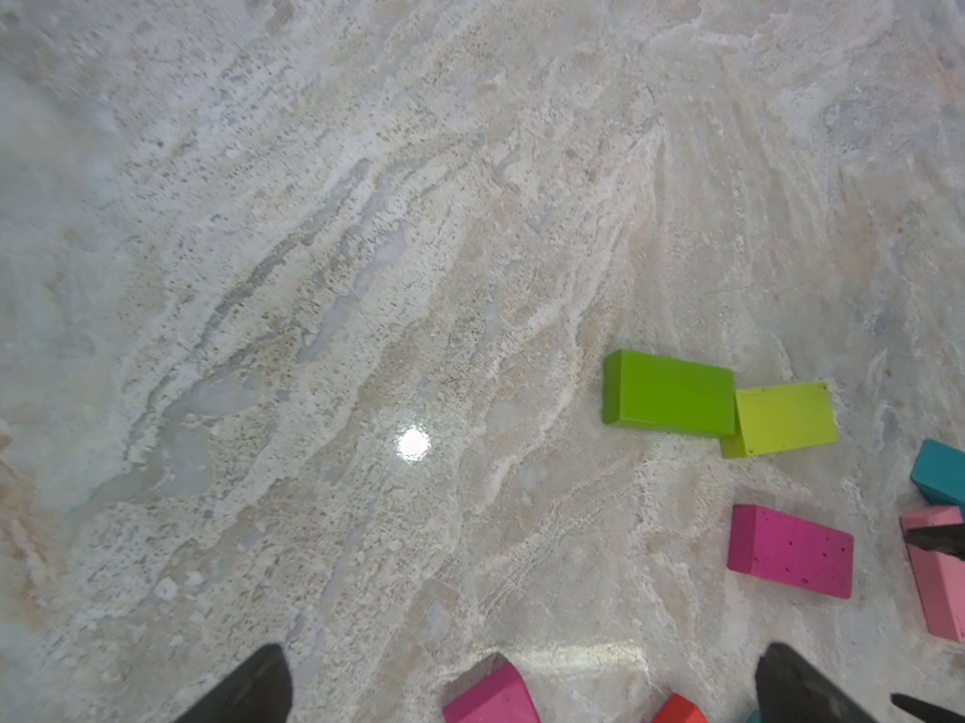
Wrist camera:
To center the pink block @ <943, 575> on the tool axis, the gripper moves 8.5 in right and 4.3 in down.
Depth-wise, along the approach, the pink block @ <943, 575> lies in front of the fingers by 4.8 in.
